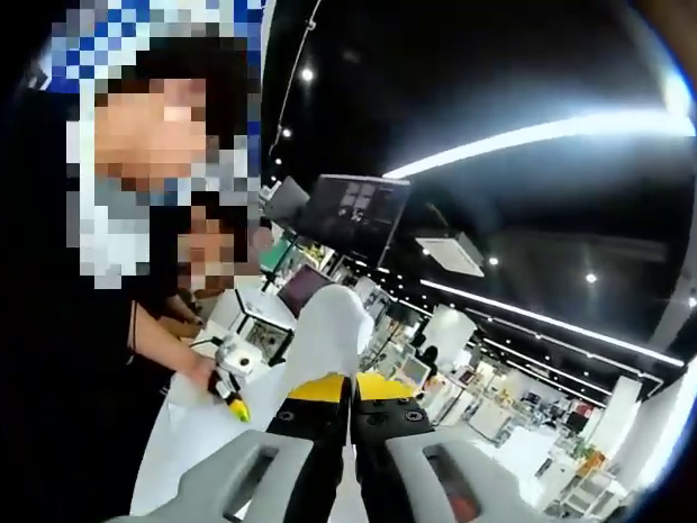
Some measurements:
Along the viewing direction, how far away is the spot at (347, 207)?
[1] 0.6m
[2] 1.0m
2
In this image, which is closer: the spot at (550, 314) or the spot at (392, 289)?
[1] the spot at (550, 314)
[2] the spot at (392, 289)
1
How far back from the lens is the spot at (395, 215)?
[1] 1.5m
[2] 4.9m
[3] 2.7m
[4] 0.8m
4
Okay, the spot at (512, 216) versus the spot at (177, 384): which one's closer to the camera?
[1] the spot at (177, 384)
[2] the spot at (512, 216)
1
How far apart, point to point, are the spot at (550, 314) and the spot at (392, 289)?
[1] 1.3m
[2] 3.8m
[3] 1.9m
[4] 2.7m
2
Quick check: how far is the spot at (347, 207) from the spot at (487, 191)?
[1] 2.1m
[2] 1.0m
[3] 0.5m
1
Report the depth value at the spot at (487, 191).
[1] 0.6m
[2] 1.2m
[3] 2.3m
3
